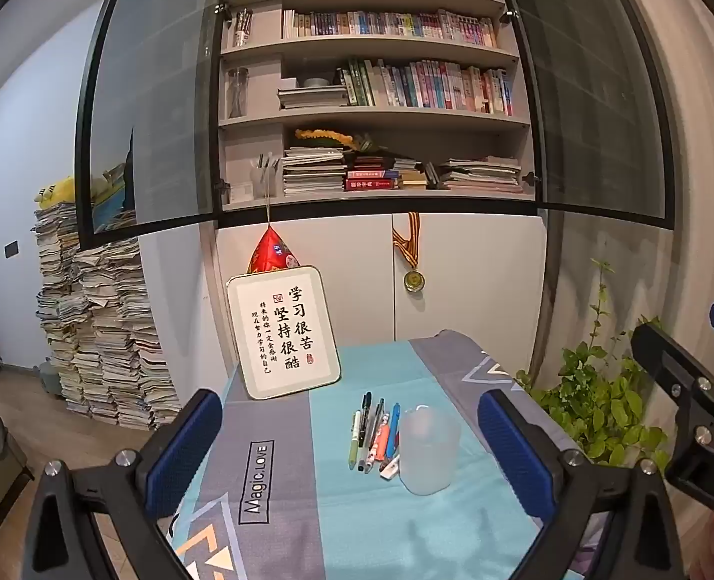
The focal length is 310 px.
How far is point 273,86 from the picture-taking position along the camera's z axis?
79.5 cm

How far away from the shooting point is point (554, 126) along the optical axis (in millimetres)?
743

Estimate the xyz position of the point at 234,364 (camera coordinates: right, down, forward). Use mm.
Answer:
(-383, 231, 888)

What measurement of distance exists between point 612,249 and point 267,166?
41.42 inches

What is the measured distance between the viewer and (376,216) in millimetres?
847

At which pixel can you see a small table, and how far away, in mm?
[352, 528], 276 mm

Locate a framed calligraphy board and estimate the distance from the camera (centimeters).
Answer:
(285,333), 57.5 centimeters

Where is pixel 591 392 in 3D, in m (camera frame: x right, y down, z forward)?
(0.592, 0.247, 0.574)

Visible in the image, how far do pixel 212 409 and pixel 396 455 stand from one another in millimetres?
362

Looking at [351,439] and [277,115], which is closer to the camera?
[351,439]

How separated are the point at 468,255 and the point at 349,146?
0.506 meters

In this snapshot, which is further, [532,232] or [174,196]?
[532,232]

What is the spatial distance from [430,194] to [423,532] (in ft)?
2.696

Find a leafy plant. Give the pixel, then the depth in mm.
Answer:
(603, 403), 566 mm

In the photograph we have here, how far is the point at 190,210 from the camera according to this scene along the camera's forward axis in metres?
0.741

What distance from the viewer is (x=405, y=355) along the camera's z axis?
0.691m

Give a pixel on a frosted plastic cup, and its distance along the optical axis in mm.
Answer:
(430, 451), 298 mm

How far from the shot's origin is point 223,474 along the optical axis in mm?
350

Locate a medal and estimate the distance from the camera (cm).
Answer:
[415,279], 88.5 cm

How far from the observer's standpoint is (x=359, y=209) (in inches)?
33.65

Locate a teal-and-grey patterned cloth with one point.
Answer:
[377,553]

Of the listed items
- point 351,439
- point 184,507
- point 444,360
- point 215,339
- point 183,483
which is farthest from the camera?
point 215,339

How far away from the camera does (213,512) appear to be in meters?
0.282
